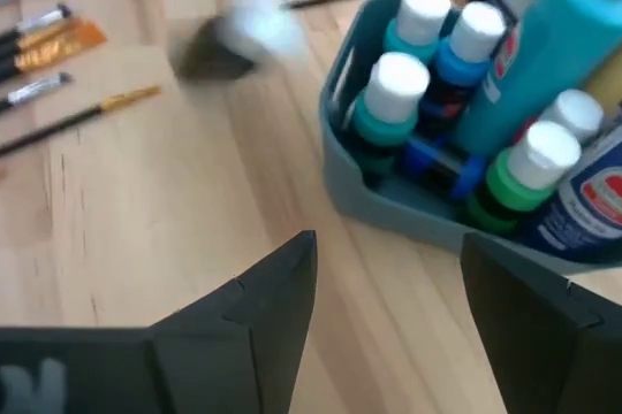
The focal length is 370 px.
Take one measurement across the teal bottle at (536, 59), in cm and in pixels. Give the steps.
Physical size ≈ 4.3 cm
Endpoints: (510, 32), (565, 89)
Size in the image = √((565 − 510)² + (89 − 32)²) = 79 px
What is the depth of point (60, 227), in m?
0.21
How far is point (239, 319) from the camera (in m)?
0.06
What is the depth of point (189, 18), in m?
0.30
